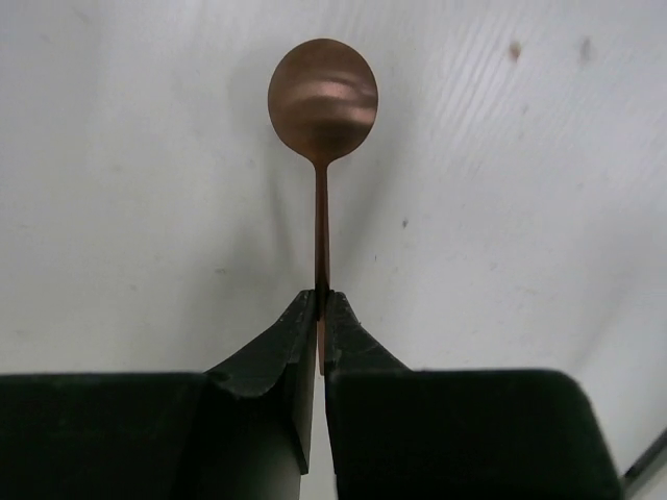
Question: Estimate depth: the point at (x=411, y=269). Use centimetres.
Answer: Approximately 16.4 cm.

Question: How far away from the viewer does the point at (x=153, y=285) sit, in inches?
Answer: Approximately 6.0 in.

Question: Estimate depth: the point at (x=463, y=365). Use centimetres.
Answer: Approximately 19.3 cm.

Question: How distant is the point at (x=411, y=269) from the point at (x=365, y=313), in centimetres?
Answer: Approximately 2.7 cm.

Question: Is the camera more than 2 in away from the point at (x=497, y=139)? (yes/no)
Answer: Yes.

